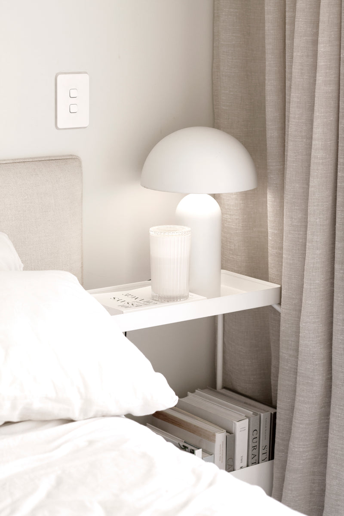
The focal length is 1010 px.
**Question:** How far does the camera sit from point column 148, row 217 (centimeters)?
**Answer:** 230.9 centimeters, roughly.

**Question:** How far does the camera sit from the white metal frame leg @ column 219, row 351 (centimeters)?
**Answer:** 240.3 centimeters, roughly.

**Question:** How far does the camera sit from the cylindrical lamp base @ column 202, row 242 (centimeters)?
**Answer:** 213.2 centimeters, roughly.

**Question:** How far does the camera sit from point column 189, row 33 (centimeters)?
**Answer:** 229.4 centimeters, roughly.

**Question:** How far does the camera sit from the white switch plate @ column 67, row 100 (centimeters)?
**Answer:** 213.1 centimeters, roughly.

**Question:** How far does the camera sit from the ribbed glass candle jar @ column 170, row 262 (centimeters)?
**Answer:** 205.2 centimeters, roughly.

